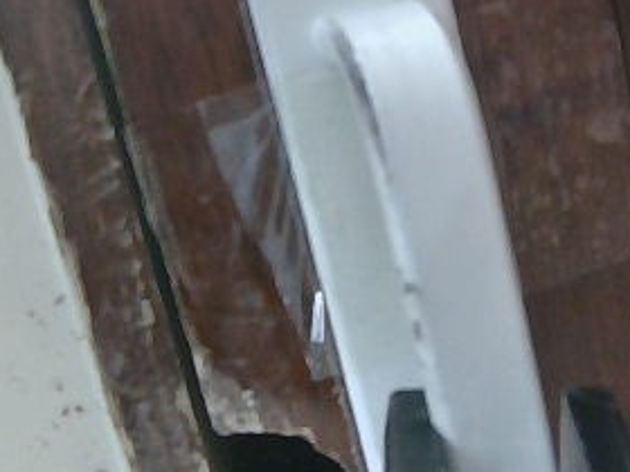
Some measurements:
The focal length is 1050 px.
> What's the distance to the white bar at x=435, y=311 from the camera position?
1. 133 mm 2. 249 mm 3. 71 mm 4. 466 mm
1.
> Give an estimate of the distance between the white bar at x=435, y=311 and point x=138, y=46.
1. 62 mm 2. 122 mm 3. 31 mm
1.
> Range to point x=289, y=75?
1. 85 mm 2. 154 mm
2.
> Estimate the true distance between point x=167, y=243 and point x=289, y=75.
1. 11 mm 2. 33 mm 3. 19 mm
2.
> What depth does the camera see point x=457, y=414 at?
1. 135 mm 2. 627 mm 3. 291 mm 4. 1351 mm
1.
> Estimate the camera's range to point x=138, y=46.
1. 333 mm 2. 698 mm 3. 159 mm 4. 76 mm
3.
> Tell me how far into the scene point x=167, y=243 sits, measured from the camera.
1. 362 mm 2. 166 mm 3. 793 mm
2.
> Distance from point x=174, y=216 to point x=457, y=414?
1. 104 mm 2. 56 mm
2.
